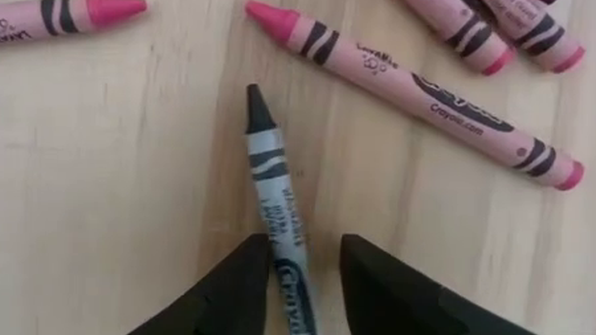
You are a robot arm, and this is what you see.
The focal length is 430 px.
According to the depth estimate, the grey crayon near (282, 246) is 10 centimeters from the camera.
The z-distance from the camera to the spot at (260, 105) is 10 centimeters.
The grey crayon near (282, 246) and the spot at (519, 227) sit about 6 centimeters from each other.
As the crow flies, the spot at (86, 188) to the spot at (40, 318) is 3 centimeters.
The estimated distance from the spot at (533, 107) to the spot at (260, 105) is 7 centimeters.
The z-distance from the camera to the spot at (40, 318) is 10 centimeters.
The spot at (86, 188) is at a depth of 10 centimeters.
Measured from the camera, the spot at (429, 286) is 8 centimeters away.
